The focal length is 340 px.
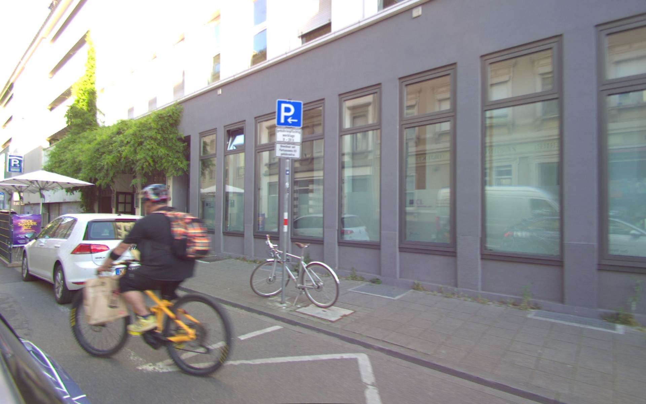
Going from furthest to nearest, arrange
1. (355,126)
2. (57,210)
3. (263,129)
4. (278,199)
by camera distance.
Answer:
(57,210) > (263,129) > (278,199) > (355,126)

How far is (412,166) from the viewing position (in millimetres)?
6744

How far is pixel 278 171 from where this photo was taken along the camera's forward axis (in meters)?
8.45

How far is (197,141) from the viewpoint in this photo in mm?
11044

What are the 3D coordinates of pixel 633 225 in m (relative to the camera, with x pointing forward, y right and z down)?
(4.43, 4.16, 0.31)

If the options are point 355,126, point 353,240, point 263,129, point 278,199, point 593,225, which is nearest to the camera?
point 593,225

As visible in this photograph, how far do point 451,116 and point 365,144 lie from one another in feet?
7.28

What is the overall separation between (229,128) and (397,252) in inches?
244

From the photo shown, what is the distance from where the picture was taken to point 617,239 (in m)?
4.35

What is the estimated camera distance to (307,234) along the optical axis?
11407 mm

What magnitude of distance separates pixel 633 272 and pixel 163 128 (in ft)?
40.7

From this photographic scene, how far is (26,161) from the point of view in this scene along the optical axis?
97.8 feet

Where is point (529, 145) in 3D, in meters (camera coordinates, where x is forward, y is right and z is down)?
(5.28, 3.33, -0.85)

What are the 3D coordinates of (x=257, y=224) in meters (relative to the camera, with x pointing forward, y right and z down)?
(9.03, -1.63, 0.61)

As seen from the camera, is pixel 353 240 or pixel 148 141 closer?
pixel 353 240

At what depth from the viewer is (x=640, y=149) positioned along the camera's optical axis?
450 cm

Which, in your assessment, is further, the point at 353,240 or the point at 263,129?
the point at 263,129

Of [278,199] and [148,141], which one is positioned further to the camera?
[148,141]

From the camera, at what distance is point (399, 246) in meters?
6.26

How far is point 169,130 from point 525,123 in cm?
1075

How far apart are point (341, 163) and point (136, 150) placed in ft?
26.0

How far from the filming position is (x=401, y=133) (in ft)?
20.6

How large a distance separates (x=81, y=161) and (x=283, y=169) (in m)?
9.23
